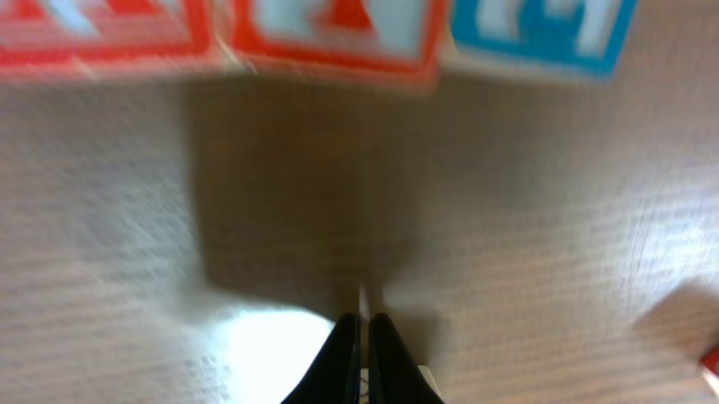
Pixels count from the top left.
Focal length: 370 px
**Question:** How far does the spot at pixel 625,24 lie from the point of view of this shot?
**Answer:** 3.3 inches.

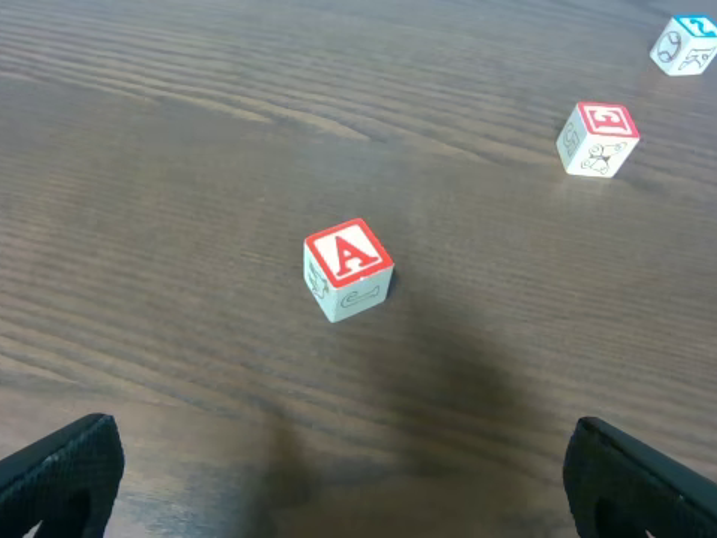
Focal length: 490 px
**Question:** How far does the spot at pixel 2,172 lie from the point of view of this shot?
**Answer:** 10.1 inches.

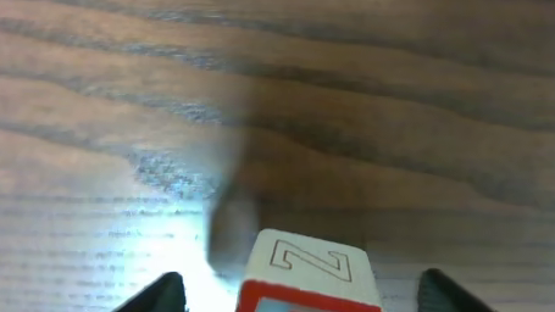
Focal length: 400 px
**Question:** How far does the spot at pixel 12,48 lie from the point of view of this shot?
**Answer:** 4.3 inches.

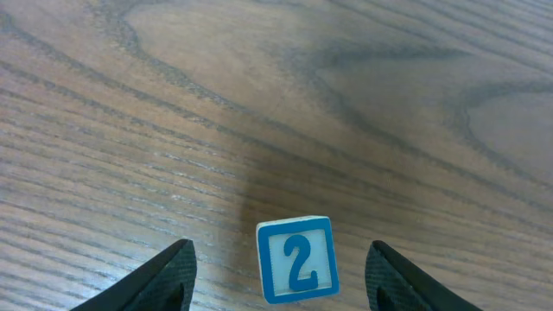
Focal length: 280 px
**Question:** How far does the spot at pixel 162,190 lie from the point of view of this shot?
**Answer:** 5.4 inches.

